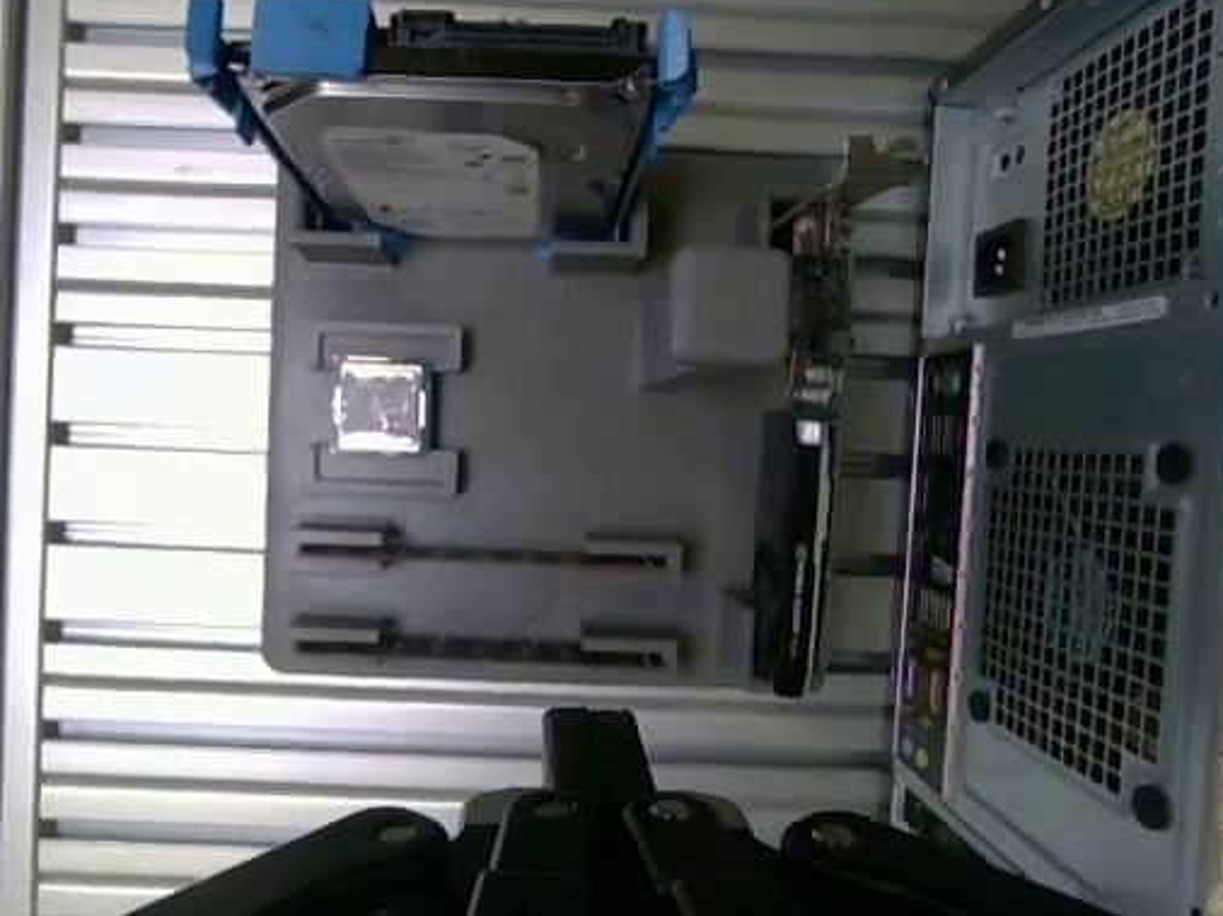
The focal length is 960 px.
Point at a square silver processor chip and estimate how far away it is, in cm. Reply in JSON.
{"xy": [380, 392], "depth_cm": 35.9}
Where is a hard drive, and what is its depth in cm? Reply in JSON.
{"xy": [416, 126], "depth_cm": 24.6}
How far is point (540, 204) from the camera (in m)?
0.312
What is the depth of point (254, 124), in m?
0.251
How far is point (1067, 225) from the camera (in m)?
0.298
